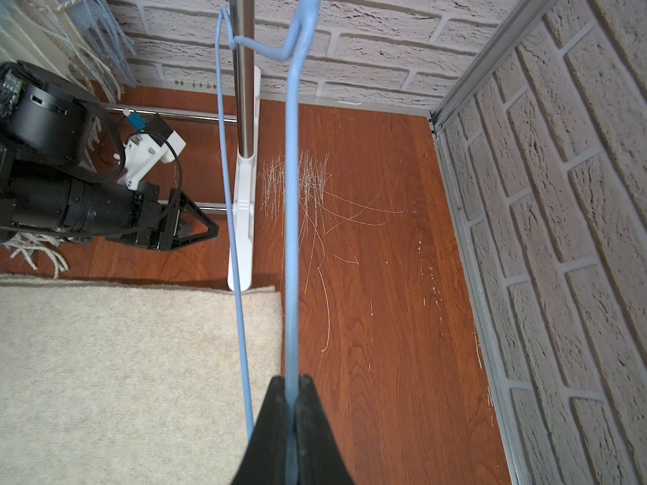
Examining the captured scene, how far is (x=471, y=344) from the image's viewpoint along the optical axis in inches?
18.29

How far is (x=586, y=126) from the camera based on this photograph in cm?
36.6

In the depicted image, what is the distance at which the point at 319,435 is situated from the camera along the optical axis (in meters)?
0.071

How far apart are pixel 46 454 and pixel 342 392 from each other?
359 millimetres

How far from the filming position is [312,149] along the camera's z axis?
52.0 centimetres

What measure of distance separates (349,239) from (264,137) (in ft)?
0.785

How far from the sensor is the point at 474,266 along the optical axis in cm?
52.4

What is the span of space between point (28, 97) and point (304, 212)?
349mm

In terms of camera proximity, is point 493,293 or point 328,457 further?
point 493,293

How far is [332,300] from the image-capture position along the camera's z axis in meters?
0.430

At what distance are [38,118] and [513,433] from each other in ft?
2.203

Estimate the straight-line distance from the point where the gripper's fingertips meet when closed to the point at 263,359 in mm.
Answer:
292

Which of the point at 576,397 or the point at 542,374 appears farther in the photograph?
the point at 542,374

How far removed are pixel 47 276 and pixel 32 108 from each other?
0.871 ft

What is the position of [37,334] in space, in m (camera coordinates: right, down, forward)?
(-0.366, 0.110, 0.310)

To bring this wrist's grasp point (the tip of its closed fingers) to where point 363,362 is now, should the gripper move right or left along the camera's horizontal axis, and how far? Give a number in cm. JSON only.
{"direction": "right", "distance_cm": 6.6}

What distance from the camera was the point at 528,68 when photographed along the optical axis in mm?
432

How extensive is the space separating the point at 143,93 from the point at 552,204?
0.688 meters

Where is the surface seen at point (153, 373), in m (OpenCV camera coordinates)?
(-0.219, 0.157, 0.330)

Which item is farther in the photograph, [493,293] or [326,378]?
[493,293]

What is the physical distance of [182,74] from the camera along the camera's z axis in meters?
0.480

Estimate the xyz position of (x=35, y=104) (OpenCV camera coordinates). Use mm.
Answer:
(-218, -98, 181)

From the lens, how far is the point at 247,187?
1.353 ft

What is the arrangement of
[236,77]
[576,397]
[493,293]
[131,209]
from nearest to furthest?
[131,209]
[236,77]
[576,397]
[493,293]

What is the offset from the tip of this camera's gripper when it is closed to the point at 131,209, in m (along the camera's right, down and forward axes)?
(-0.194, -0.081, 0.172)

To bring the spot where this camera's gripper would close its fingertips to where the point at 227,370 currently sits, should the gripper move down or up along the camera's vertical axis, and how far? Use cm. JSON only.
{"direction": "down", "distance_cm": 10.7}

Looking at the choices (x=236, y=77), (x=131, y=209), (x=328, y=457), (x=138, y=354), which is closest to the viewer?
(x=328, y=457)
